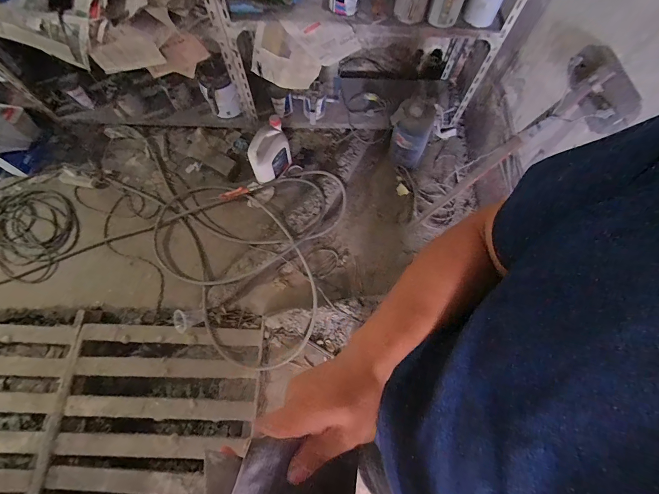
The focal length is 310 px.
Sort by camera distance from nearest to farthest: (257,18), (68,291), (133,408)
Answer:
1. (257,18)
2. (133,408)
3. (68,291)

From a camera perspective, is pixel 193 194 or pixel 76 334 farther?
pixel 193 194

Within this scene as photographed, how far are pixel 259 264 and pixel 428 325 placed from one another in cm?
118.4

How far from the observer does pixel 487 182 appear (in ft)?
4.803

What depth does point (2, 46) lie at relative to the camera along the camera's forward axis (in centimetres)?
142.2

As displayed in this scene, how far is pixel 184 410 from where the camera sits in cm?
123.8

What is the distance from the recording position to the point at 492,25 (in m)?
1.215

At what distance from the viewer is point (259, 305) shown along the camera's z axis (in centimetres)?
137.6

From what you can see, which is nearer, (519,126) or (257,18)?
(257,18)

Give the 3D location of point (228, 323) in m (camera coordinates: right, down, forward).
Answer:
(-0.436, 0.331, 1.359)

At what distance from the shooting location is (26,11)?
1.160m

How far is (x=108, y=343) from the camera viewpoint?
132.3cm

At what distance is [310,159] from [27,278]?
1.479 meters

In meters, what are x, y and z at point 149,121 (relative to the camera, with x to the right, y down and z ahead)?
(-0.972, -0.681, 1.697)

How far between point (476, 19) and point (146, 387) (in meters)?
2.074

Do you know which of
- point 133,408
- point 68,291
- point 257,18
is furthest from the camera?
point 68,291

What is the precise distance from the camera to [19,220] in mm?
1577

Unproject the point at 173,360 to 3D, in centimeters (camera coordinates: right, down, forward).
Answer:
(-65.1, 47.6, 130.8)

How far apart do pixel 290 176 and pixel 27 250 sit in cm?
133.3

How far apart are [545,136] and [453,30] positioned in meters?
0.583

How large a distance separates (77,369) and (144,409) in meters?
0.334

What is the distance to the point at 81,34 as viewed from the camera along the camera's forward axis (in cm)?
118.2

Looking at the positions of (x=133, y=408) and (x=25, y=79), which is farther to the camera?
(x=25, y=79)
